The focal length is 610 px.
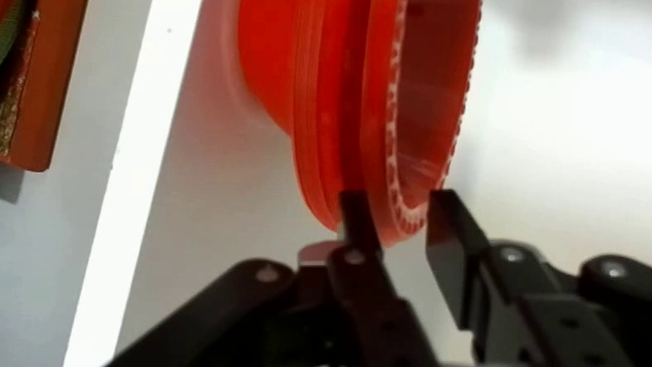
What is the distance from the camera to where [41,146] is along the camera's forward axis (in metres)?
0.597

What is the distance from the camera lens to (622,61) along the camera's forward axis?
0.408 metres

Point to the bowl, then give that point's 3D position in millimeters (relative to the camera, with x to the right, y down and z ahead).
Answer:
(333, 58), at (2, -33, 160)

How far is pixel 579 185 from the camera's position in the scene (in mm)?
420

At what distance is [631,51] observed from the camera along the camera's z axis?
0.406m

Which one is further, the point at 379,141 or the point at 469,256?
the point at 379,141

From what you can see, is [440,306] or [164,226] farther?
[440,306]

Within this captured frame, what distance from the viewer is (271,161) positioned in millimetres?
255

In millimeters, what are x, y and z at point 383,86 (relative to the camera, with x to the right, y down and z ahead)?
(15, -25, 157)

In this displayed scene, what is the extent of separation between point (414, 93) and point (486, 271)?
0.464 ft

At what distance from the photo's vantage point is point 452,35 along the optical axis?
0.253m

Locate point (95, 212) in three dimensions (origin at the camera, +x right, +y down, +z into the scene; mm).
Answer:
(-230, 29, 600)

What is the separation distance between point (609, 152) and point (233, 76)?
0.297 m

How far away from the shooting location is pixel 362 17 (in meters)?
0.158

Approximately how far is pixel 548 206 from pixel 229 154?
0.277 meters

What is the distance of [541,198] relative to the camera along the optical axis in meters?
0.428

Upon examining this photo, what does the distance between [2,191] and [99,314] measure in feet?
1.712

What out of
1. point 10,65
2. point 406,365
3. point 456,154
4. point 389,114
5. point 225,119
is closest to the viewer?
point 406,365
